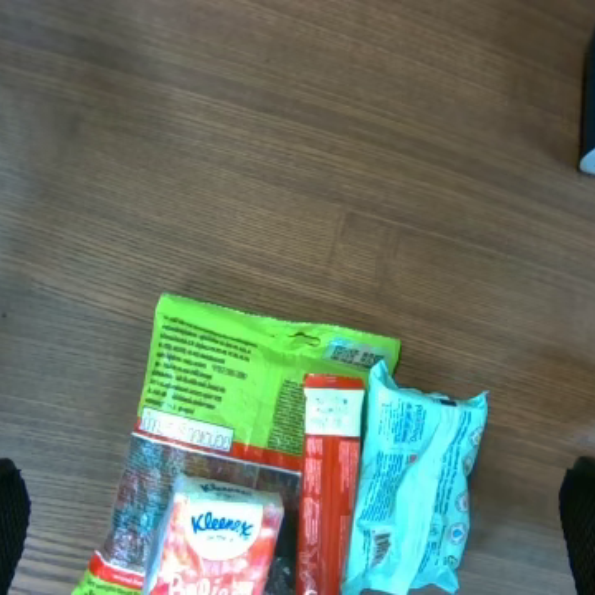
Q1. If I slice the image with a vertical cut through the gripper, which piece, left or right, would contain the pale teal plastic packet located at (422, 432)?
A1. right

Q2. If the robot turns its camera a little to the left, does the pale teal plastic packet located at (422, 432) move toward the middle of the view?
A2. no

